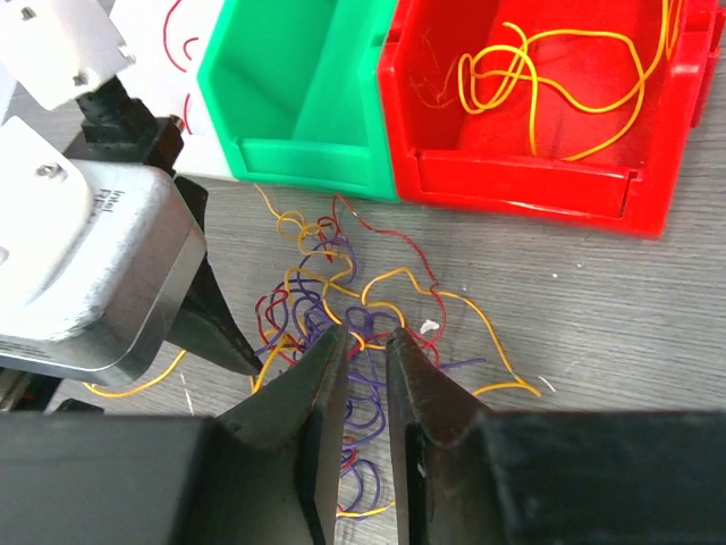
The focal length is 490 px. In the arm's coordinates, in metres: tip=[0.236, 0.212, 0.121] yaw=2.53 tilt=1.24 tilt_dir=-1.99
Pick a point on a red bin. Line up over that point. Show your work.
Red bin: at (677, 145)
Where the gripper would land: (477, 376)
Gap right in the image ≈ 0.095 m
Gap up in the image ≈ 0.067 m
Image right, in the arm's axes = (cos(yaw), sin(yaw)) = (cos(2.53), sin(2.53)) = (-0.819, 0.574)
Image up, in the arm's axes = (-sin(yaw), cos(yaw)) = (-0.574, -0.819)
Move = gap right · image right + gap up · image up = 0.095 · (-0.819, 0.574) + 0.067 · (-0.574, -0.819) = (-0.116, 0.000) m
New position = tip + move = (0.236, 0.212) + (-0.116, 0.000) = (0.120, 0.212) m
Length of the move = √((-0.116)² + 0.000²) = 0.116 m
Lined up to begin with (within 0.02 m)? 0.116 ≥ 0.02, so no
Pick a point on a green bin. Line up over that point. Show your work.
Green bin: at (296, 91)
Where the gripper would land: (477, 376)
Gap right in the image ≈ -0.104 m
Gap up in the image ≈ 0.191 m
Image right, in the arm's axes = (cos(yaw), sin(yaw)) = (cos(2.53), sin(2.53)) = (-0.819, 0.574)
Image up, in the arm's axes = (-sin(yaw), cos(yaw)) = (-0.574, -0.819)
Move = gap right · image right + gap up · image up = -0.104 · (-0.819, 0.574) + 0.191 · (-0.574, -0.819) = (-0.024, -0.216) m
New position = tip + move = (0.236, 0.212) + (-0.024, -0.216) = (0.212, -0.004) m
Length of the move = √((-0.024)² + (-0.216)²) = 0.217 m
Lined up to begin with (within 0.02 m)? 0.217 ≥ 0.02, so no
